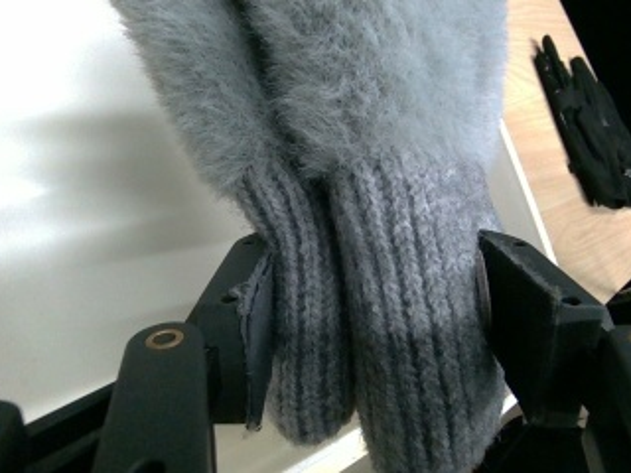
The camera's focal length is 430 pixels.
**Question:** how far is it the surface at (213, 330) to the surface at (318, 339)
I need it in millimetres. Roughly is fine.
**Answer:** About 23 mm

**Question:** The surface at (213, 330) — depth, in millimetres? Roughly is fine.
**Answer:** About 69 mm

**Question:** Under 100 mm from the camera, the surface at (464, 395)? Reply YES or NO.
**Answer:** YES

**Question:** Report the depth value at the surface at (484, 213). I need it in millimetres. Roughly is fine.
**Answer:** About 91 mm

